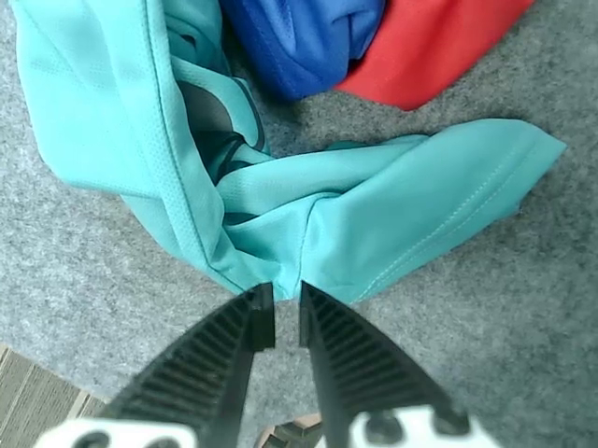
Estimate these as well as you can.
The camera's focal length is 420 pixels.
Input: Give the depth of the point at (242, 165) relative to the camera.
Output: About 179 millimetres.
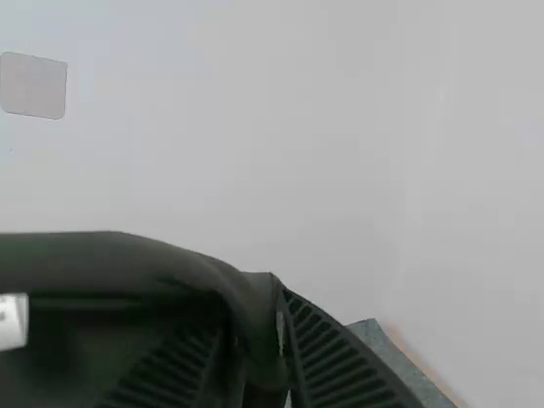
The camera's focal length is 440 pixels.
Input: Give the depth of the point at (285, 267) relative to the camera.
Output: About 640 millimetres.
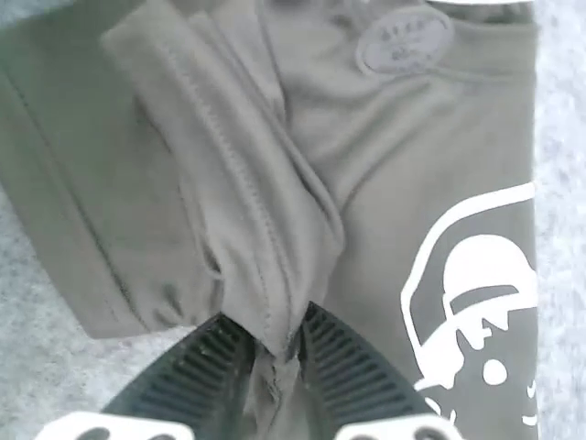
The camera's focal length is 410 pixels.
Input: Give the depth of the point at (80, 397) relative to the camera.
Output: About 163 millimetres.
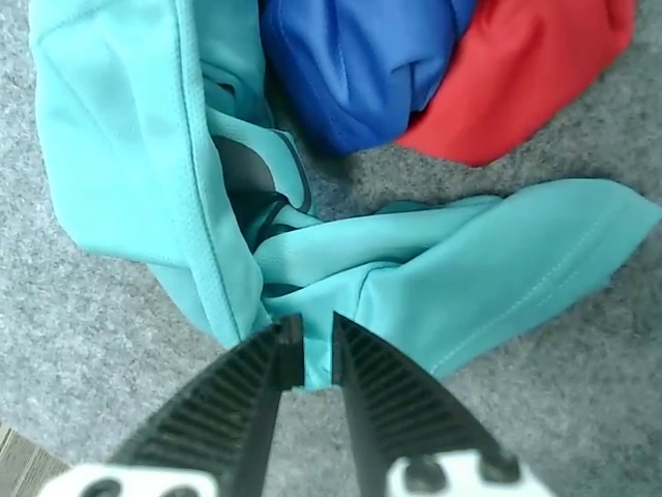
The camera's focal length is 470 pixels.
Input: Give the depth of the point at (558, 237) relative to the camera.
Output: About 163 millimetres.
